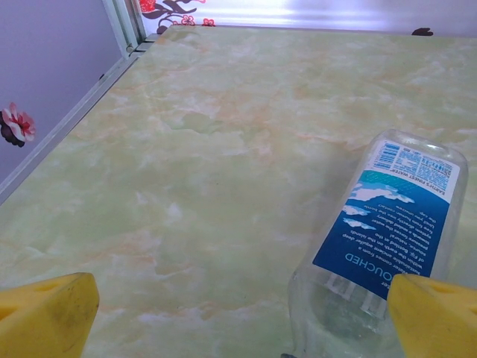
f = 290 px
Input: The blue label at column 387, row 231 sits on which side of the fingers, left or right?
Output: Hmm, right.
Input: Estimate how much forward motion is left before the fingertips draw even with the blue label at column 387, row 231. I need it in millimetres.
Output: 29 millimetres ahead.
